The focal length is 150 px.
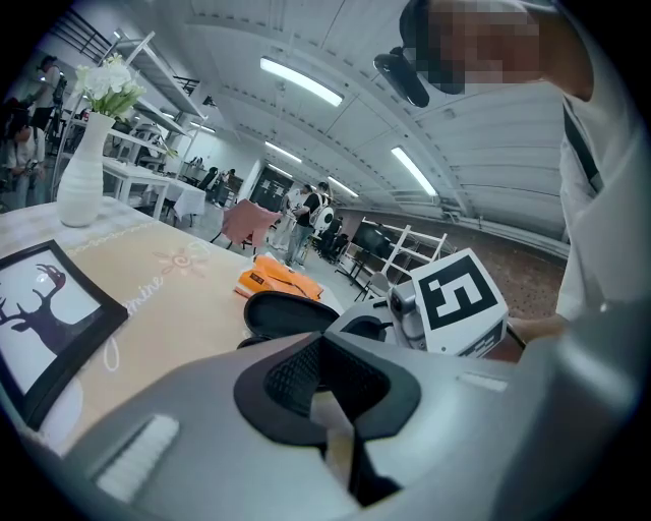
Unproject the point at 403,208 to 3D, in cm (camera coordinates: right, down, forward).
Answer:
(238.5, -141.9, 405.4)

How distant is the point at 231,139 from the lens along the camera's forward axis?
4046mm

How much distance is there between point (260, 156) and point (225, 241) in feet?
12.69

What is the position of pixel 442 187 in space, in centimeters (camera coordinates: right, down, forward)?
(248.5, -141.3, 250.3)

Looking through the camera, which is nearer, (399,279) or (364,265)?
(399,279)

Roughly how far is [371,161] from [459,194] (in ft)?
6.79

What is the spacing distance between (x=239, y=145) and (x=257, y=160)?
0.86 m

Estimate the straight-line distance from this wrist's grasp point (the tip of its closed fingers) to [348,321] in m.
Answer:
0.08

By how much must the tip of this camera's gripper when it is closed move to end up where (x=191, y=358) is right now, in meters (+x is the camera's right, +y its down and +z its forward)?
(-0.146, 0.056, 0.006)

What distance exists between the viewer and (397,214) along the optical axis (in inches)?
171.47

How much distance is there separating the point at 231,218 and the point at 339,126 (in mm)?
2709

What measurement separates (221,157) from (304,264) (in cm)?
472.6

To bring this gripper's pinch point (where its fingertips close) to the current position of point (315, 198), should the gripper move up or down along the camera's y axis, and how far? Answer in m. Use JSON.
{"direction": "up", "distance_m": 1.090}

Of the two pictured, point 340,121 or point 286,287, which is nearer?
point 286,287

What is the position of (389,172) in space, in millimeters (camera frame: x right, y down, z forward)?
(1666, -2077, 3326)

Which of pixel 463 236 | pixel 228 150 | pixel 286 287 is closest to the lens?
pixel 286 287

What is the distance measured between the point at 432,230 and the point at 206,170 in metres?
7.22

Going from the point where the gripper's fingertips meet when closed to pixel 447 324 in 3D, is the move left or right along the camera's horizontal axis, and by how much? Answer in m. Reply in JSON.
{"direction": "right", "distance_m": 0.084}

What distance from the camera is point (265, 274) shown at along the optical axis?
27.1 cm

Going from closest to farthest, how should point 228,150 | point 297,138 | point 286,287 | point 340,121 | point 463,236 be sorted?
point 286,287 < point 340,121 < point 463,236 < point 297,138 < point 228,150

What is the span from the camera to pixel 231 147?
4.14 metres

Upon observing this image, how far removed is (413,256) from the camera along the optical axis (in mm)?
3532

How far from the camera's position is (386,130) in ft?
6.75

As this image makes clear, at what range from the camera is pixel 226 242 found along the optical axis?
2438 mm

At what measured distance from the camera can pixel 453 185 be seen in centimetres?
206.6

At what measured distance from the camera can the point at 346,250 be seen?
5.14m

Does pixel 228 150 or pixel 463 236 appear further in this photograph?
pixel 228 150
